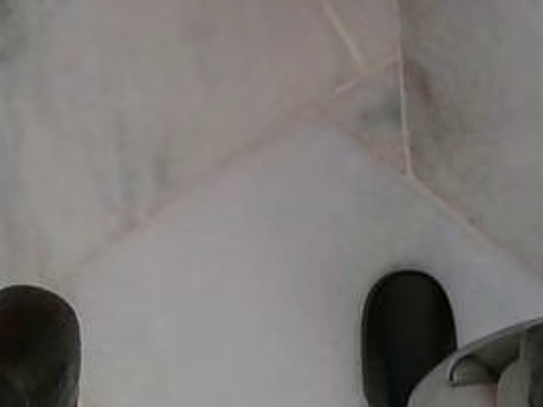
What distance separates the spot at pixel (182, 322) from the camera? In inches, please. Looks like 24.9 inches.
Find the depth of the spot at pixel (80, 121). In inches, please. I'd estimate 25.5 inches.
How far is the spot at pixel (68, 121) from where the picture was taken? In inches, please. Approximately 25.5 inches.
how far away is the spot at pixel (25, 129) from the camera in this shot
In inches, please. It's 25.6 inches away.
Give me the depth of the spot at pixel (391, 334). In inches, please. Looks like 23.6 inches.
I'd like the distance from the camera to the spot at pixel (535, 96). In inches, please. 25.0 inches, roughly.
